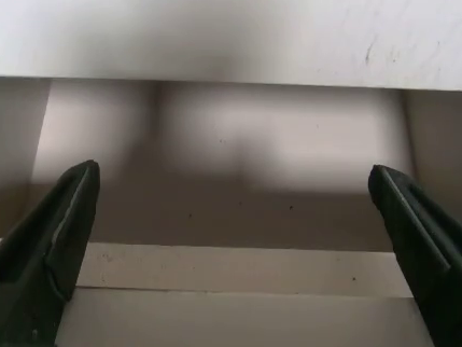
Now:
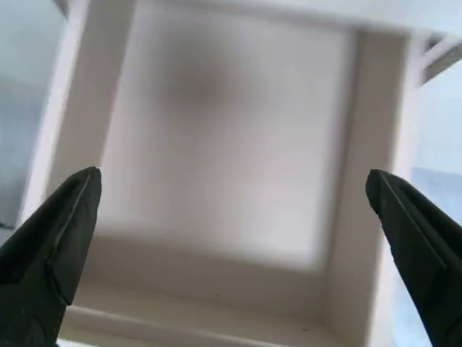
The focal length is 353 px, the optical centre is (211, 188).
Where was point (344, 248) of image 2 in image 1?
out of view
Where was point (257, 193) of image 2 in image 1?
out of view
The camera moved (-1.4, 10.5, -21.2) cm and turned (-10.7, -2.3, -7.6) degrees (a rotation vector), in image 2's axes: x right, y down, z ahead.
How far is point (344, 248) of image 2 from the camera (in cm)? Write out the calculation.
Same point in image 1: out of view, so can't triangulate
Depth by eye ≈ 41.6 cm
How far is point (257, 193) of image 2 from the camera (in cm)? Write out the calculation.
Same point in image 1: out of view, so can't triangulate
Depth by eye ≈ 47.5 cm
